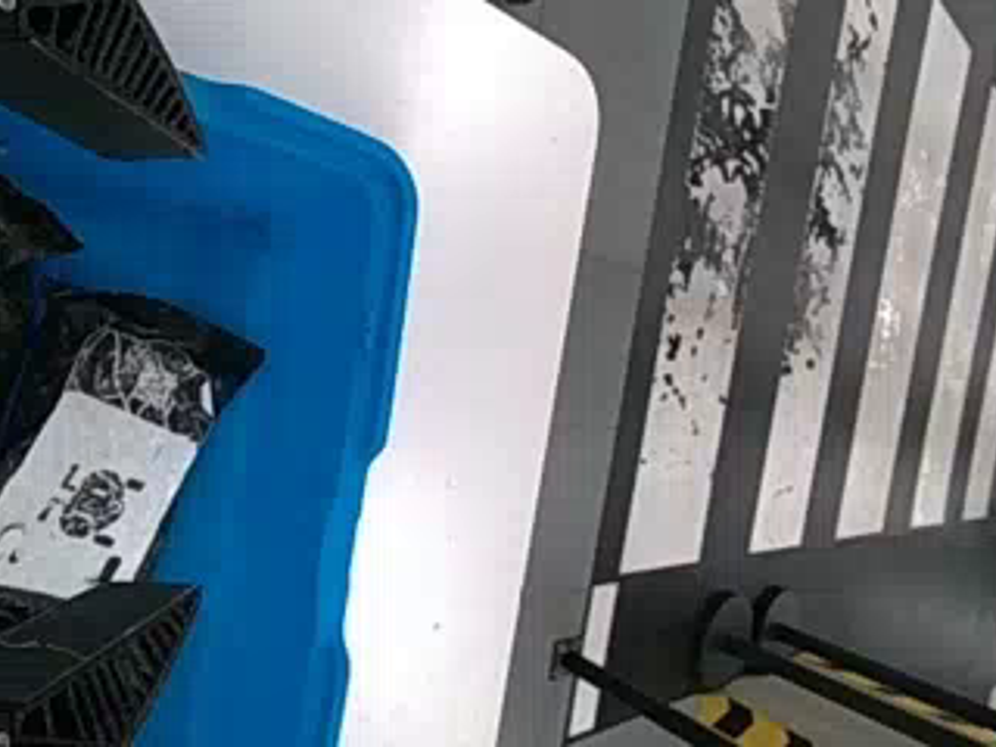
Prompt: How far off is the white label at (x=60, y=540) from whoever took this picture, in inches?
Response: Estimated at 8.8 inches.

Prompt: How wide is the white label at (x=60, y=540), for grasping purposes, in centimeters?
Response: Maybe 5.5 centimeters.

